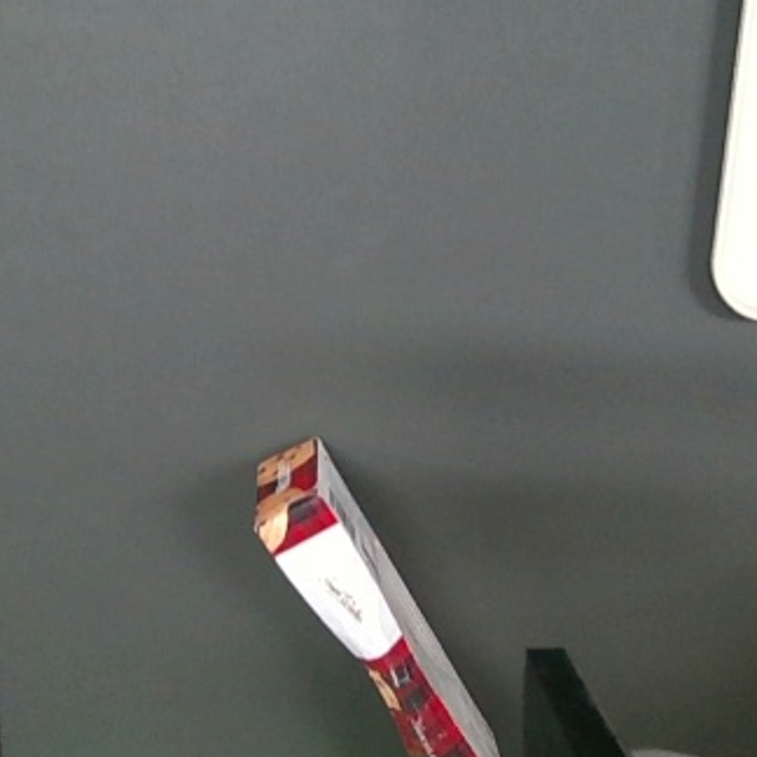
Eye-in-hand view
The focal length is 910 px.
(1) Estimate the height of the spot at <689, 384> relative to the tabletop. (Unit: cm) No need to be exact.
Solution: 0 centimetres
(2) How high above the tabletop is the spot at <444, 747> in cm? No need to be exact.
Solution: 9 centimetres
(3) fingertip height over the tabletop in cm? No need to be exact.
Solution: 35 centimetres
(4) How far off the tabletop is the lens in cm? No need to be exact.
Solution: 50 centimetres
